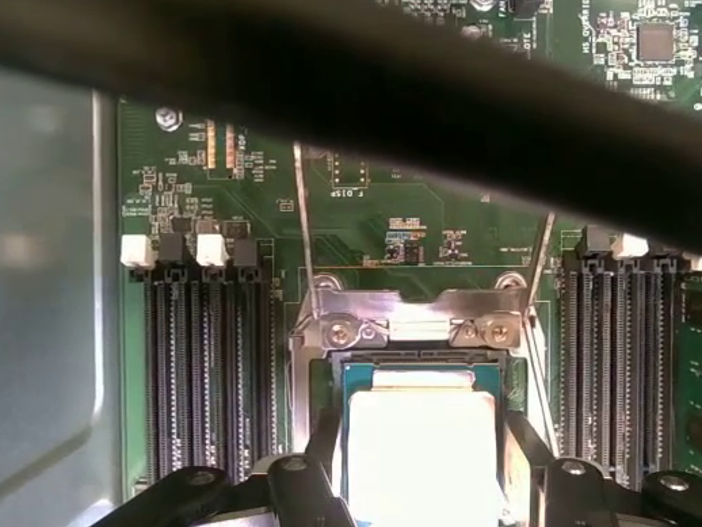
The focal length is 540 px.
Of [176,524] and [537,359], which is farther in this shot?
[537,359]

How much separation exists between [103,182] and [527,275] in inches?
5.03

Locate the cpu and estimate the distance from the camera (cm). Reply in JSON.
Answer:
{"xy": [422, 458], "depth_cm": 15.1}

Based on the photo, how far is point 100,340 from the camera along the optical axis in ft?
0.518

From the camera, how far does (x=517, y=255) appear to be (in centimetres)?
15.8

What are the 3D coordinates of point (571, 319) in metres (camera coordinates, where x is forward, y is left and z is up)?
(0.155, -0.065, -0.017)

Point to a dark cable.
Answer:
(393, 80)

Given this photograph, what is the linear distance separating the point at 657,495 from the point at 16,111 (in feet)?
0.510

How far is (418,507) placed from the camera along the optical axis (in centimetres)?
15.0

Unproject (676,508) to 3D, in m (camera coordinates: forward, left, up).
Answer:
(0.090, -0.057, -0.043)

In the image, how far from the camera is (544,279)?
0.516 ft

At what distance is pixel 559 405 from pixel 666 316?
0.134 ft

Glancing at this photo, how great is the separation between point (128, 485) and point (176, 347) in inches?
1.79

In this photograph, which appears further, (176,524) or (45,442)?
(45,442)

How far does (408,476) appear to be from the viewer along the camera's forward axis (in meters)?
0.151

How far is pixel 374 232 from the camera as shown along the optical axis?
0.160m

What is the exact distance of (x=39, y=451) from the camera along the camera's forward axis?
0.132 m

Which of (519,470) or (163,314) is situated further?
(163,314)

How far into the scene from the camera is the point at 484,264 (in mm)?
158
